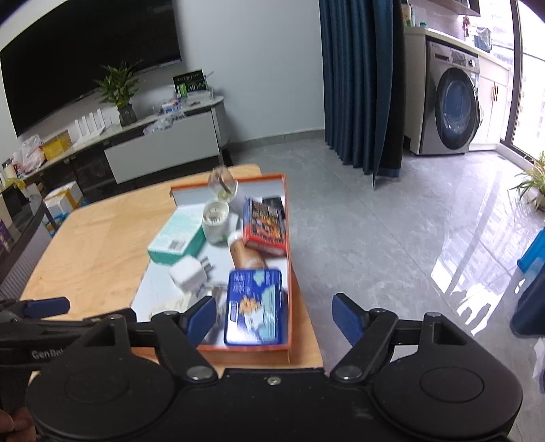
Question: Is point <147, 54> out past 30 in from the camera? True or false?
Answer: True.

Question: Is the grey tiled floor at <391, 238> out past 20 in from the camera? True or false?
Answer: True.

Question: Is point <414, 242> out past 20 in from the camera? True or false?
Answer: True.

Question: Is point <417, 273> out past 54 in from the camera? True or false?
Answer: False.

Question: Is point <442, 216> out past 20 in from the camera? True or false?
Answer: True.

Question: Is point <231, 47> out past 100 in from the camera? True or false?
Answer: False.

